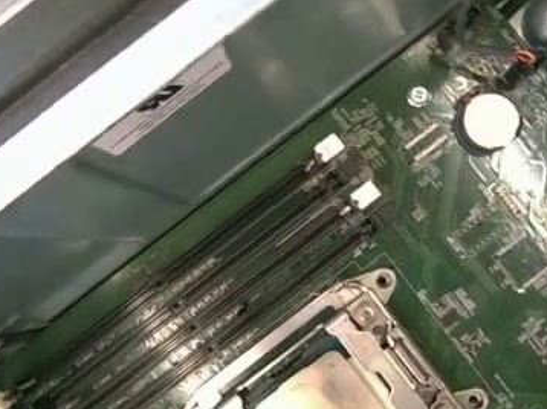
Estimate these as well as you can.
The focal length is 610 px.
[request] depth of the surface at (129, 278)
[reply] 23 cm
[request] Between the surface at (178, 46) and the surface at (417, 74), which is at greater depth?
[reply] the surface at (417, 74)
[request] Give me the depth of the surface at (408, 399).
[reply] 21 cm
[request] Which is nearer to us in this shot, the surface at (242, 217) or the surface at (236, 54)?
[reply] the surface at (236, 54)
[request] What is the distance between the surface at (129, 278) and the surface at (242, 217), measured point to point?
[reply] 5 cm
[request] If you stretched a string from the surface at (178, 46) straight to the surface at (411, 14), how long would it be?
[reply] 13 cm
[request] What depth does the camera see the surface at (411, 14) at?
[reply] 19 cm
